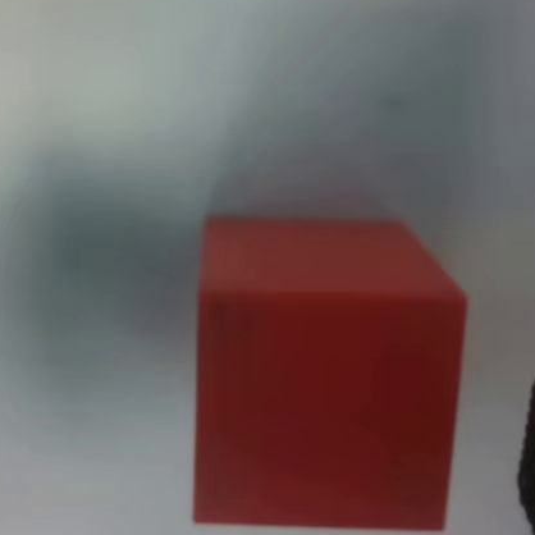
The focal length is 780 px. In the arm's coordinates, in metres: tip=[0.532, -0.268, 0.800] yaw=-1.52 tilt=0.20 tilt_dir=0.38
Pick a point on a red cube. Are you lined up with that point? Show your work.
Red cube: at (330, 320)
Going straight down, the gripper lands at: (214, 420)
Error right in the picture ≈ 0.017 m
Error up in the picture ≈ 0.016 m
Picture right, in the arm's axes = (cos(yaw), sin(yaw)) = (cos(-1.52), sin(-1.52)) = (0.051, -0.999)
Picture up, in the arm's axes = (-sin(yaw), cos(yaw)) = (0.999, 0.051)
Move = error right × picture right + error up × picture up = 0.017 × (0.051, -0.999) + 0.016 × (0.999, 0.051) = (0.017, -0.016) m
New position = tip + move = (0.532, -0.268) + (0.017, -0.016) = (0.549, -0.284) m
Length of the move = √(0.017² + (-0.016)²) = 0.023 m
Lined up (within 0.02 m)? 0.023 ≥ 0.02, so no
